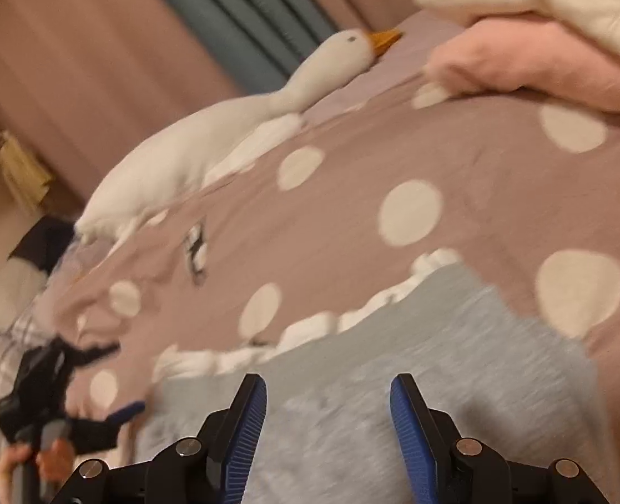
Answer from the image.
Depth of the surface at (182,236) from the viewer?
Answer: Its depth is about 51.3 cm.
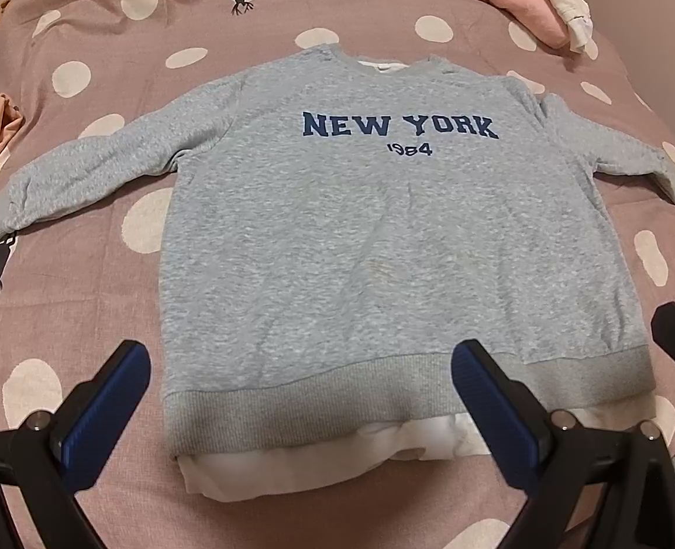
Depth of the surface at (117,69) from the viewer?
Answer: Its depth is about 41.0 cm.
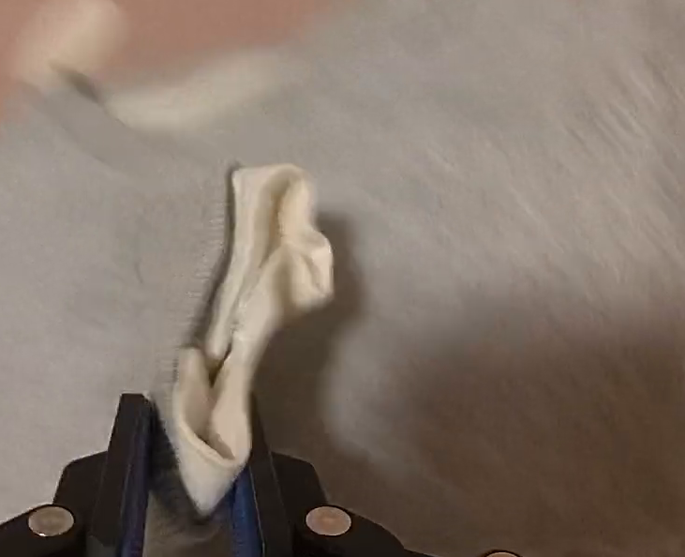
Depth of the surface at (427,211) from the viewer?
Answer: Its depth is about 15.6 cm.
